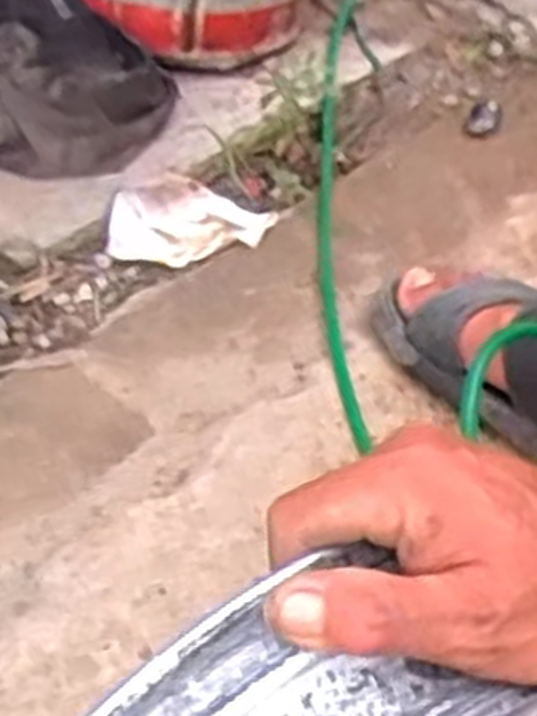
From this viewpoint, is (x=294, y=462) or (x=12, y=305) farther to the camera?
(x=12, y=305)

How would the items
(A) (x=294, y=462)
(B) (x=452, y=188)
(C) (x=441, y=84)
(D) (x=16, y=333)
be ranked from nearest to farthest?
1. (A) (x=294, y=462)
2. (D) (x=16, y=333)
3. (B) (x=452, y=188)
4. (C) (x=441, y=84)

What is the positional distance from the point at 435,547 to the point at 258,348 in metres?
0.504

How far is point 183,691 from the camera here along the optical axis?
0.336m

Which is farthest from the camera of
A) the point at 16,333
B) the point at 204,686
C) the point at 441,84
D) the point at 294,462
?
the point at 441,84

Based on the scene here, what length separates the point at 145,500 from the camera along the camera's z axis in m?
0.723

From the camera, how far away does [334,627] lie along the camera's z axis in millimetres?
335

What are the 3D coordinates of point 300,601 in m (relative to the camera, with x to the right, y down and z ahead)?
(0.009, 0.072, 0.337)

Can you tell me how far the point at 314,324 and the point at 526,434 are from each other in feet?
0.619

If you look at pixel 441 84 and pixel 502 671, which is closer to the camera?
pixel 502 671

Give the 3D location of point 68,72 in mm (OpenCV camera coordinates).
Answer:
(-175, -249, 996)

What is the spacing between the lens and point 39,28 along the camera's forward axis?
1.038 m

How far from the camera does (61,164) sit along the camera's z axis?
0.971 m

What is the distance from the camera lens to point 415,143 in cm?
110.8

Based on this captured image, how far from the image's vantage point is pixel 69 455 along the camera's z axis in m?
0.757

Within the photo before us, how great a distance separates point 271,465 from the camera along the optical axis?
74.7 centimetres

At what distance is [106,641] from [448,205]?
1.771 feet

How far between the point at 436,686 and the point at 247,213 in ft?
2.192

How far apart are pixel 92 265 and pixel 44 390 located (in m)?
0.156

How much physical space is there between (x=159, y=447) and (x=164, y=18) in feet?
1.643

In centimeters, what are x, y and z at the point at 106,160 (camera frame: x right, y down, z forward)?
(-13.9, -16.9, 98.3)

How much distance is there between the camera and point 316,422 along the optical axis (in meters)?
0.781

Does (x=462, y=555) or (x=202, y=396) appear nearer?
(x=462, y=555)
